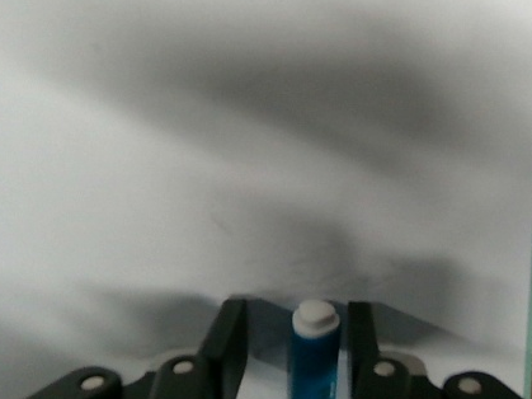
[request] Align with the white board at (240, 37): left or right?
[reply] left
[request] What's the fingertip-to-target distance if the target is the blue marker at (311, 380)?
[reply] 1.8 cm
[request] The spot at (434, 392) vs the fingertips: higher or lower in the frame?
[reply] lower
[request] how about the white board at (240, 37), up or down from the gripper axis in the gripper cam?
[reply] up
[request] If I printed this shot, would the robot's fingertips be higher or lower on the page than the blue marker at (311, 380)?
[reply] higher
